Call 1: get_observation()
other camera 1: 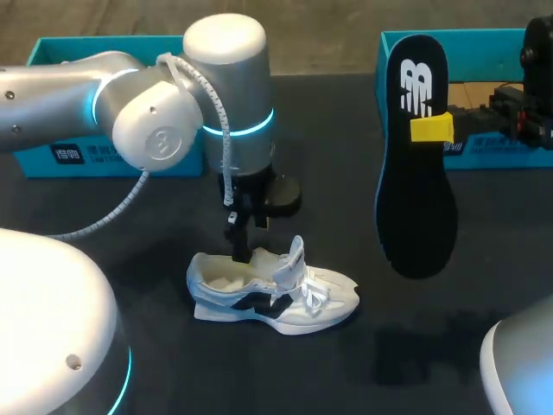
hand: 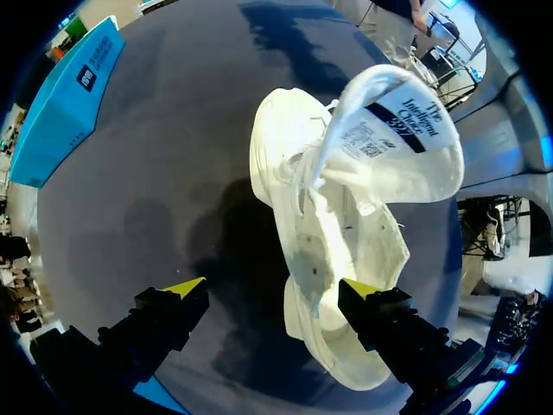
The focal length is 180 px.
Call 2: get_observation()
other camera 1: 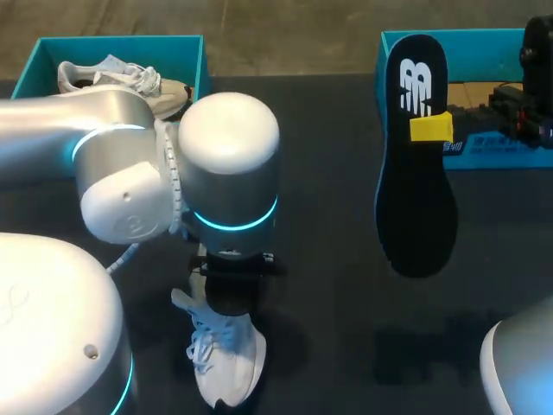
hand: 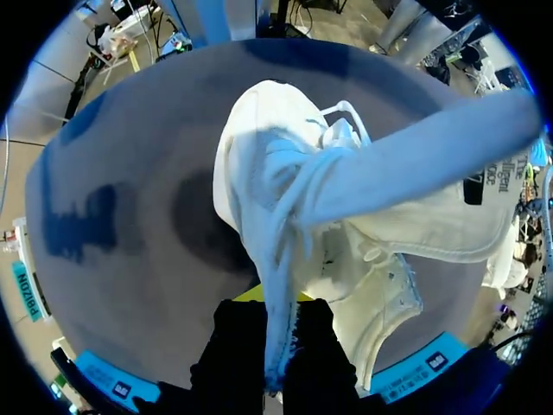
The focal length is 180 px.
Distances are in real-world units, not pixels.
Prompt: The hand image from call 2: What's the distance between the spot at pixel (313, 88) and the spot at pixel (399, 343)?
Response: 0.459 meters

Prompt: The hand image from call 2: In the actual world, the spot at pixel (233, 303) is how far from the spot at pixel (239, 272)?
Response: 0.129 meters

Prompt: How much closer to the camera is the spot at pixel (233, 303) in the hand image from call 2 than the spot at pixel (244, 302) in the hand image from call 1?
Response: 0.109 meters

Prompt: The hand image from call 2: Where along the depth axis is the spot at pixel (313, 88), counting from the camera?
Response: 0.188 meters

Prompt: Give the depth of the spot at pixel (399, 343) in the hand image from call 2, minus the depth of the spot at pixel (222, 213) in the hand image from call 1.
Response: 0.031 meters

